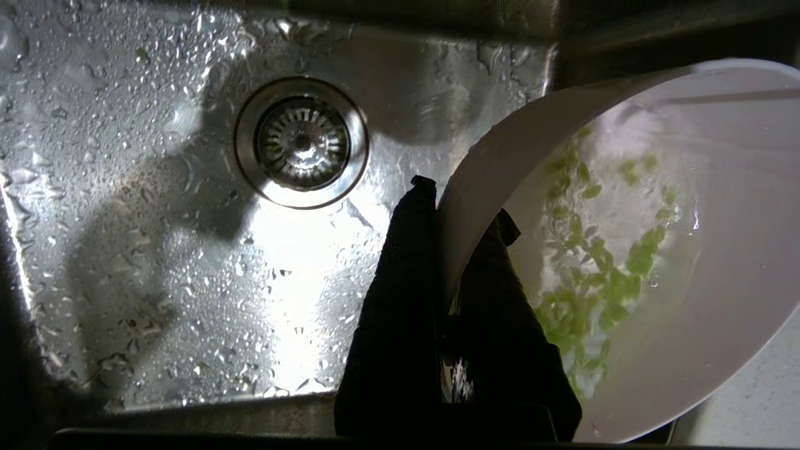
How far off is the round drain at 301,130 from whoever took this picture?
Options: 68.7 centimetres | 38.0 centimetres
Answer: 38.0 centimetres
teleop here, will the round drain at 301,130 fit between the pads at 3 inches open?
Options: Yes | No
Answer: No
